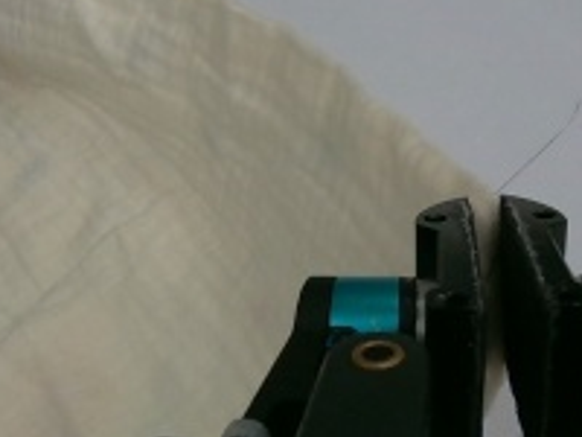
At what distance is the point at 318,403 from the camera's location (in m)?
0.06

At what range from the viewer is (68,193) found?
10.46 inches

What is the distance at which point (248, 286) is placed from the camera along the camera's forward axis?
0.21 m

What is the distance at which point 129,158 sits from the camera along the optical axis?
0.27 metres

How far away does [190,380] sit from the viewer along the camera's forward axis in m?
0.20

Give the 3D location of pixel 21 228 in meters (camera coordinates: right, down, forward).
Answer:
(-0.099, 0.004, 0.262)

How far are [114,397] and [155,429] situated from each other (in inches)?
0.74

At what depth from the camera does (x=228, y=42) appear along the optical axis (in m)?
0.23

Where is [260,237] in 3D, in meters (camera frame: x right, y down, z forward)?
(-0.009, 0.007, 0.222)

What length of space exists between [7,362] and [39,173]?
3.27 inches

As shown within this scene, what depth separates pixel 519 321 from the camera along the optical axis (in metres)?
0.09

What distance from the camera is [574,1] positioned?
0.25 metres

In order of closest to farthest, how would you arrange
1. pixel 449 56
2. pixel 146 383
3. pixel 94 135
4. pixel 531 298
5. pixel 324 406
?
pixel 324 406 → pixel 531 298 → pixel 146 383 → pixel 449 56 → pixel 94 135

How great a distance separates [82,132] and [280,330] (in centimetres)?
13.6

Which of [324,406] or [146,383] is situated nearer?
[324,406]

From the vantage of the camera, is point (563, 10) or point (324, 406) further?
point (563, 10)

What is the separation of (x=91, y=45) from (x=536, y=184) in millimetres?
179

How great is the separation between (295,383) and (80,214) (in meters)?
0.20

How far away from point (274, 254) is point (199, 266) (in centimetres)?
2.8

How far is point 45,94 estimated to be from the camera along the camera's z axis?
0.998 feet

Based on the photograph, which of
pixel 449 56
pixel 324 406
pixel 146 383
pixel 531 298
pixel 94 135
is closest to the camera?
pixel 324 406

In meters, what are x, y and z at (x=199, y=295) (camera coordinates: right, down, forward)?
(-0.029, 0.026, 0.218)
